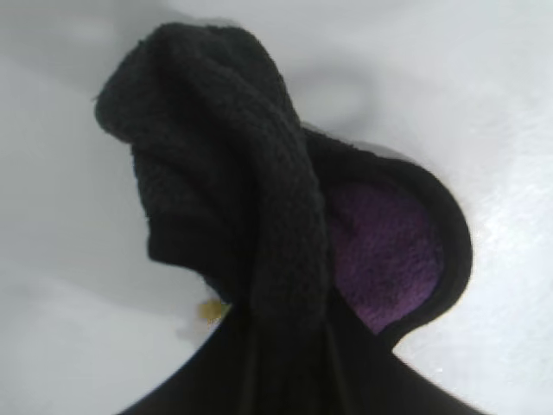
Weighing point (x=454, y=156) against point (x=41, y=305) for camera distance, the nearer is point (x=454, y=156).
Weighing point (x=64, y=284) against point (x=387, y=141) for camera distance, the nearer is point (x=387, y=141).
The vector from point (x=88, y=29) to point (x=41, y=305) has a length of 0.103 m.
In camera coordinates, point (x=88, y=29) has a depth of 0.133 m.
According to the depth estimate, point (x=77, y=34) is 0.134 m from the camera.
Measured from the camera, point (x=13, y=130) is 0.143 m away.
